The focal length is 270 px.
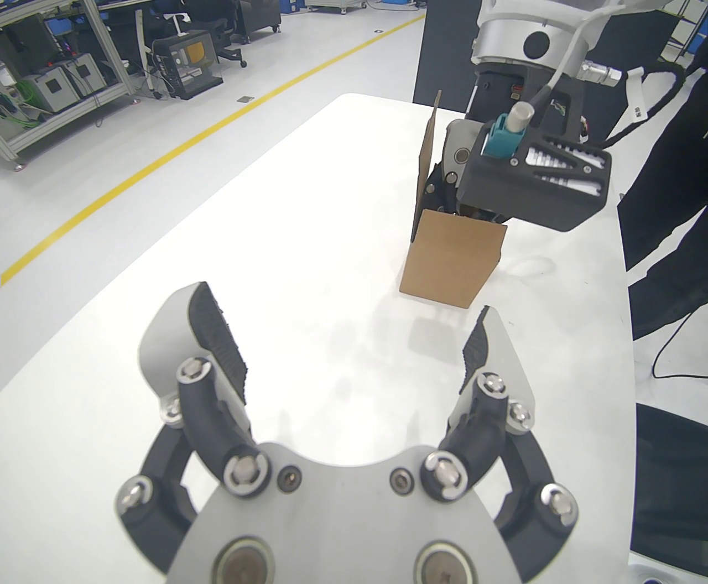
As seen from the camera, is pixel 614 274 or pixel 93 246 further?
pixel 93 246

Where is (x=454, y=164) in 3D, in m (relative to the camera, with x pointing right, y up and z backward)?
(0.088, 0.105, -0.209)

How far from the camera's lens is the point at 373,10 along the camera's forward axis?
4.43m

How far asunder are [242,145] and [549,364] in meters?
2.05

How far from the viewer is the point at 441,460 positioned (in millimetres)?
58

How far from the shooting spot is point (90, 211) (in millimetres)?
1397

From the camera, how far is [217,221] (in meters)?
0.39

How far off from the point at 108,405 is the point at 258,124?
2.20 metres

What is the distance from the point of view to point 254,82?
7.928 ft

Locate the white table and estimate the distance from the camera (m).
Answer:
(264, 220), 0.390 m

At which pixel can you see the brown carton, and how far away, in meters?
(452, 261), 0.251 meters

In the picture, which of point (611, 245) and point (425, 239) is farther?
point (611, 245)

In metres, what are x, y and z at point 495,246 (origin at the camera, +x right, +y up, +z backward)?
(0.130, 0.041, -0.225)

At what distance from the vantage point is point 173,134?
1855mm

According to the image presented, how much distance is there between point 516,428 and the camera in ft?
0.25

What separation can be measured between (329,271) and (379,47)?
4.02 metres

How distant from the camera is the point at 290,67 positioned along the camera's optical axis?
8.606 ft

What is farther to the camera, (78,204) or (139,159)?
(139,159)

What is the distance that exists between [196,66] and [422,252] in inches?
122.79
